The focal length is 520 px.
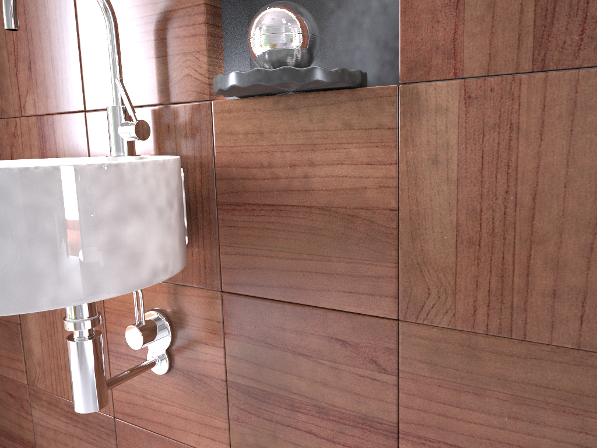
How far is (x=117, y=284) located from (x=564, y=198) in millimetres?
539

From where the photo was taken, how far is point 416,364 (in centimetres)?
71

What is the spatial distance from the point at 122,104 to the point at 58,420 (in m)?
0.79

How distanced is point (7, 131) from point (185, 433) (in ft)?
2.47

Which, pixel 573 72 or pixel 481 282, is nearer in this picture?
pixel 573 72

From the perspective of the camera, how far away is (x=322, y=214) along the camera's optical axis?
0.75 m

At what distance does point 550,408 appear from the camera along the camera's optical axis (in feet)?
2.06

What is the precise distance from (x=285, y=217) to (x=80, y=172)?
0.30 meters

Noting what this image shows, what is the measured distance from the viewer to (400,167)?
68 centimetres

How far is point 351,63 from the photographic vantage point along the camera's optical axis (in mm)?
817

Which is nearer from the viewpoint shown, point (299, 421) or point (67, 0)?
point (299, 421)

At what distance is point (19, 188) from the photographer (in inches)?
22.3

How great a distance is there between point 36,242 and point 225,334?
39 cm

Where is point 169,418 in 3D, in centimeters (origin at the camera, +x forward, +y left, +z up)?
(100, 25, -38)

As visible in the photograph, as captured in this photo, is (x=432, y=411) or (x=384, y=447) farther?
(x=384, y=447)

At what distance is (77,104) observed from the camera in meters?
1.00

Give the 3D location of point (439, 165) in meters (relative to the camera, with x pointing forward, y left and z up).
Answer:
(0.65, -0.18, 0.07)

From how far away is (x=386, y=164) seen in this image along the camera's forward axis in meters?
0.69

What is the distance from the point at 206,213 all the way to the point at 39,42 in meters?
0.53

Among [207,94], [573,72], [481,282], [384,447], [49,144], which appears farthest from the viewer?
[49,144]

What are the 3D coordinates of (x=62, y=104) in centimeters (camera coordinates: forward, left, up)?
(103, 47, 24)

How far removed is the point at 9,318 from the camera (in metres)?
1.25

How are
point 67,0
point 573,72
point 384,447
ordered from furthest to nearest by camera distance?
point 67,0 > point 384,447 > point 573,72
